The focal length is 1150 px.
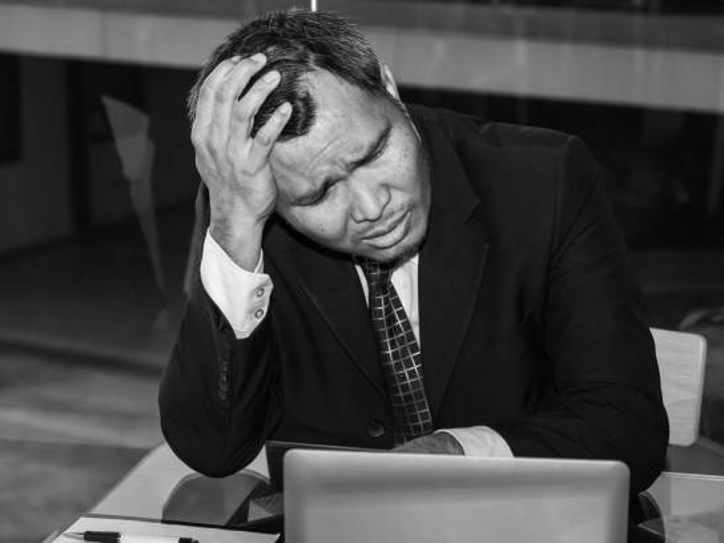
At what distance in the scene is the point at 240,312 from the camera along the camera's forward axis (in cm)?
169

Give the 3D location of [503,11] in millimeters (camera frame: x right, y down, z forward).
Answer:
(618, -1135, 5009)

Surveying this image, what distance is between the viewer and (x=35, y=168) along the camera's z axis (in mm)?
4937

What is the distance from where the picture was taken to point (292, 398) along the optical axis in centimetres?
190

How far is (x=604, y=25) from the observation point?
16.3ft

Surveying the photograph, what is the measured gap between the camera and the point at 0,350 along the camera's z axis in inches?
172

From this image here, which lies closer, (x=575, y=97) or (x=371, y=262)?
(x=371, y=262)

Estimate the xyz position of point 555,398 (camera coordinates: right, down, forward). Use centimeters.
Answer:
(29, 19, 174)

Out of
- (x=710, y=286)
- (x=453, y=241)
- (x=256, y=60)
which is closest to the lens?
(x=256, y=60)

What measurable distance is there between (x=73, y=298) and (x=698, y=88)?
111 inches

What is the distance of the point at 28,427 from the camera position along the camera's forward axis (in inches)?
149

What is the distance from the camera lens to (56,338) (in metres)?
4.42

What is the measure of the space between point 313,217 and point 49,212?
3.64m

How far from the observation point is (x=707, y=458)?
232 cm

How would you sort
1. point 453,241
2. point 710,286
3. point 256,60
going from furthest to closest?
point 710,286
point 453,241
point 256,60

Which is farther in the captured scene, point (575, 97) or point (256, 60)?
point (575, 97)

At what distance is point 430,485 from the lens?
1.14 metres

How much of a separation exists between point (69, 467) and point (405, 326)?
202 cm

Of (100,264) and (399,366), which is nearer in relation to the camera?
(399,366)

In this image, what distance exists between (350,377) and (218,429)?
0.88 ft

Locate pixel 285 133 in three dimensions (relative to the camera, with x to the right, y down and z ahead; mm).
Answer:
(-104, -187, 1564)

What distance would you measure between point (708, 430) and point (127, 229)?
9.02ft

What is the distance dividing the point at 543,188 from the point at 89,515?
861mm
